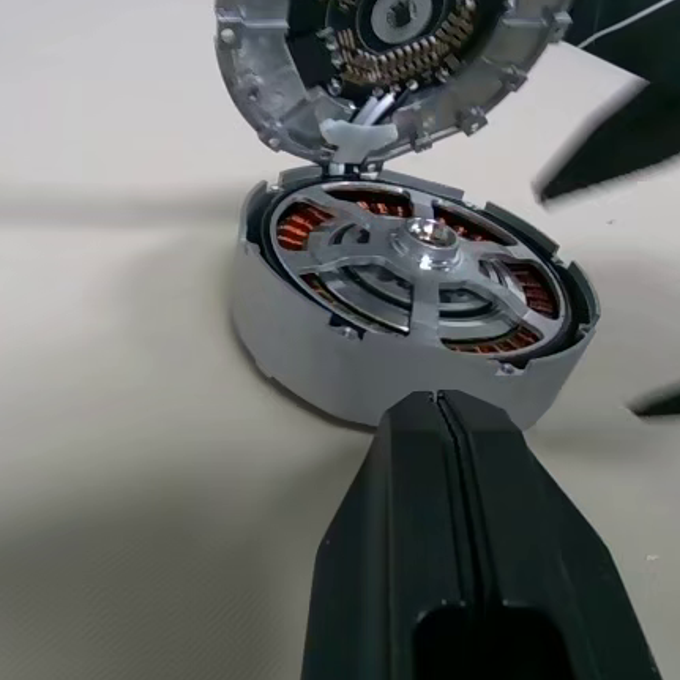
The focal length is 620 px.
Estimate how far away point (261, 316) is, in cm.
14.0
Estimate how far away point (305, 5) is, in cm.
14.1
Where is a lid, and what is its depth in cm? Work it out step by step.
Pixel: (351, 73)
Opposite edges: (223, 76), (526, 76)
Apparent size = 526 − 223 = 303 px
True size ≈ 7.4 cm
Depth = focal length × true size ÷ apparent size = 620 × 7.4 ÷ 303 = 15.1 cm
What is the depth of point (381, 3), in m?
0.144
